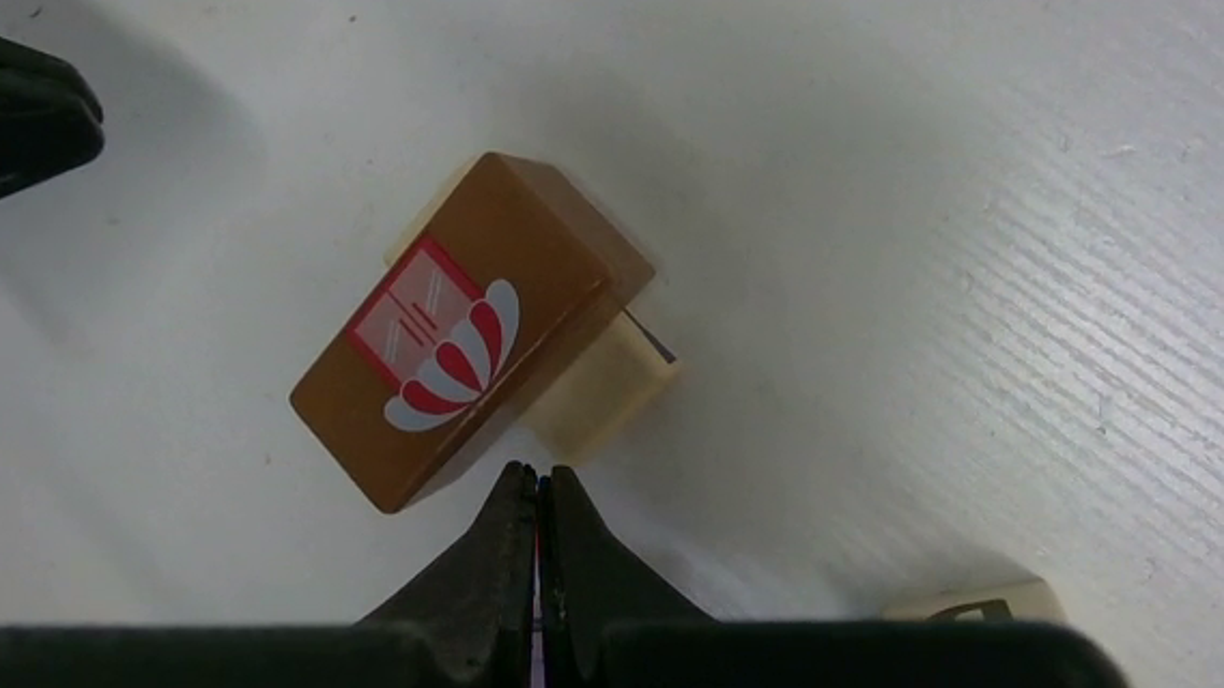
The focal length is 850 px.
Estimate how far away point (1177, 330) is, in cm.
14.3
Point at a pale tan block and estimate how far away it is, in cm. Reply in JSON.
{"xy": [1031, 598], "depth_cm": 15.0}
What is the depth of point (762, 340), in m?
0.167
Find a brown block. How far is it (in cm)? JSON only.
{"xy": [515, 276], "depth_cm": 13.9}
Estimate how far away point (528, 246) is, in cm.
13.7
